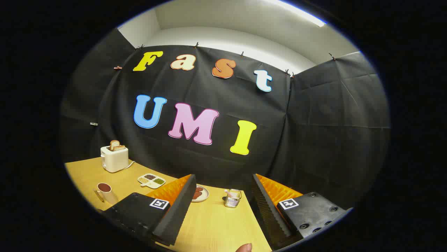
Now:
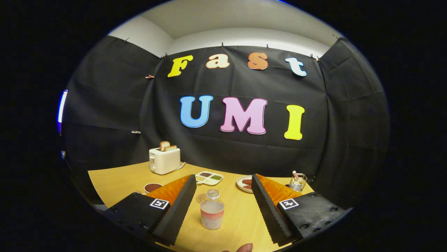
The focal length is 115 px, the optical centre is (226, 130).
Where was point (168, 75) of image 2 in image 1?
[133, 69]
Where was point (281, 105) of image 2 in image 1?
[232, 119]
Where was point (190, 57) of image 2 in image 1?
[160, 53]
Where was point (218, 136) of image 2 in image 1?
[166, 140]
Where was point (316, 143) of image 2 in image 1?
[263, 159]
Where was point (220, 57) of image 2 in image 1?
[188, 58]
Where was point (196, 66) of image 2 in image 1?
[161, 64]
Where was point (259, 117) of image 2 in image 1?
[207, 128]
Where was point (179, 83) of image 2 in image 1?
[140, 79]
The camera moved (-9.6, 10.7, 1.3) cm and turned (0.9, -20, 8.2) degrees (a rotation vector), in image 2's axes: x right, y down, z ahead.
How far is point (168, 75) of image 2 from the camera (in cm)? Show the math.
Match in image 1: (133, 69)
Lens distortion: too large to triangulate
Depth by eye ≈ 107.7 cm
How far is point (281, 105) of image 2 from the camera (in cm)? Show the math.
Match in image 1: (232, 119)
Lens distortion: too large to triangulate
Depth by eye ≈ 81.0 cm
